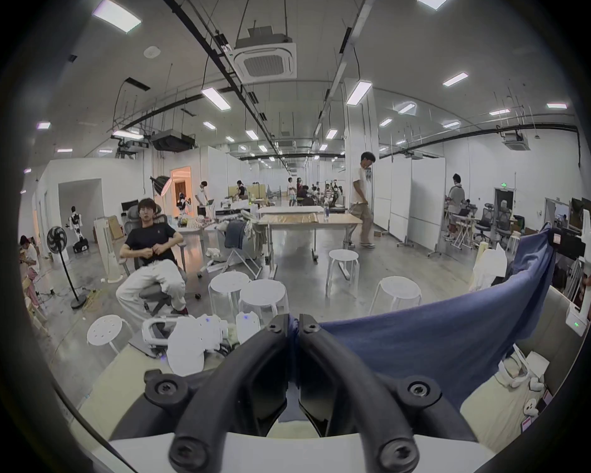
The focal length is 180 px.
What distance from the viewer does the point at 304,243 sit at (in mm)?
3837

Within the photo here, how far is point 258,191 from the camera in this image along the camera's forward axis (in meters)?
6.783

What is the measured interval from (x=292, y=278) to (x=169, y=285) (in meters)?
1.527

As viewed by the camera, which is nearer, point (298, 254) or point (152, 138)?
point (298, 254)

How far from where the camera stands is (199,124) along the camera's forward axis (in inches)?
216.44

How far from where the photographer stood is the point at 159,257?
4.278 ft

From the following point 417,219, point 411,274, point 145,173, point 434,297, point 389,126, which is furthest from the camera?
point 389,126

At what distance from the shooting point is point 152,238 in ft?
4.393

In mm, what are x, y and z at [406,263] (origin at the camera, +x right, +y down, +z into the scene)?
(1803, 430, 2510)

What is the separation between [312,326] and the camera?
91 millimetres

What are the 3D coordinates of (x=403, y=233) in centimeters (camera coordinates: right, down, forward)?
(228.9, -5.8, 335.0)

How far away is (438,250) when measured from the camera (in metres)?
2.854

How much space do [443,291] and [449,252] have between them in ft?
5.801

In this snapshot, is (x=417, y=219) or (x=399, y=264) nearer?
(x=399, y=264)

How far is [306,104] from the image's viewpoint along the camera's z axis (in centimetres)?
544.8

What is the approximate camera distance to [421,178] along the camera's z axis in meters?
2.827

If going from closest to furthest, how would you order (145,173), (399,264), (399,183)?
1. (399,264)
2. (399,183)
3. (145,173)

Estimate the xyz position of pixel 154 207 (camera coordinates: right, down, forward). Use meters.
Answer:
(-1.424, -0.297, 1.418)

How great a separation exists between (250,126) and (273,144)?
1.236m

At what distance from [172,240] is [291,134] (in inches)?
282.82

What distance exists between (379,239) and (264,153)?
5.689 metres

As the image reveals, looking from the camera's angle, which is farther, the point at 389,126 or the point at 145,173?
the point at 389,126

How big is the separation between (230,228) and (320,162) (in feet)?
18.892
